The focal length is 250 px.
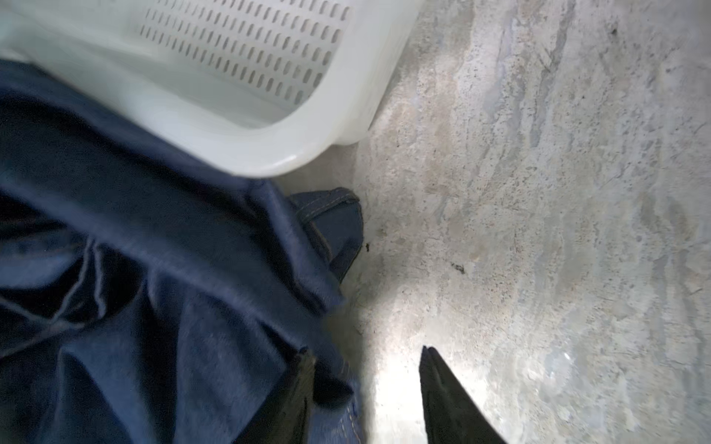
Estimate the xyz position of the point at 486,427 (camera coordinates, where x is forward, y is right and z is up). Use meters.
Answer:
(0.060, 0.031, -0.047)

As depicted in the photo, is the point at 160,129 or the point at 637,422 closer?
the point at 160,129

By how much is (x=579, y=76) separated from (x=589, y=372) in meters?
0.15

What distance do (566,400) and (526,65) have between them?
0.18m

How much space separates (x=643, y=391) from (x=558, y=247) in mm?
78

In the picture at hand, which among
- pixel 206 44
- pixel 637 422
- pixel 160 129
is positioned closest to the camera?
pixel 160 129

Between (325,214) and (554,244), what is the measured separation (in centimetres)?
13.3

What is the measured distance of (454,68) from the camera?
0.534ft

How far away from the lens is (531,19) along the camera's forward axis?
0.498ft

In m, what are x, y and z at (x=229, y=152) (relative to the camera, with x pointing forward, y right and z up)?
(0.089, -0.046, 0.023)

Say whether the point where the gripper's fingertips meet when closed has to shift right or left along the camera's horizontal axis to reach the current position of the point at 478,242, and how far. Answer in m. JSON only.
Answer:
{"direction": "right", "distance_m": 0.073}

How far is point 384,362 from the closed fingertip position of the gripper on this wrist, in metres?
0.08

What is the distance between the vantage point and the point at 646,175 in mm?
133

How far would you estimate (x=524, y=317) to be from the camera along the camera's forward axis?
0.15 meters

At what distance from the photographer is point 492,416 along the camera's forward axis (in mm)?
147

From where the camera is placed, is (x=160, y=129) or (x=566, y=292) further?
(x=566, y=292)

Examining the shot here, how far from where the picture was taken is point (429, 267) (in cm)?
16.1

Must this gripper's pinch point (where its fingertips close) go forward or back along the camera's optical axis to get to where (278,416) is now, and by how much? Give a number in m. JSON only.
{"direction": "back", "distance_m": 0.031}

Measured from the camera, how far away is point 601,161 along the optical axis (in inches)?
5.46

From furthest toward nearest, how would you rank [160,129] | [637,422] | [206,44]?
[206,44] → [637,422] → [160,129]

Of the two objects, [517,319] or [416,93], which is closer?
[517,319]

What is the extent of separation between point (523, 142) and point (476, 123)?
0.03 metres

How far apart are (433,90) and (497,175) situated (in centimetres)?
6.6

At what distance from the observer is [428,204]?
163mm

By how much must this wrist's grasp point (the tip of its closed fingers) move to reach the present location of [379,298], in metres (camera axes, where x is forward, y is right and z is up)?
(0.073, 0.014, 0.002)

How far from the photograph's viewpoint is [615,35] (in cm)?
14.0

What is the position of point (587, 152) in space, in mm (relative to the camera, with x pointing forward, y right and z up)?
(141, 129, 36)
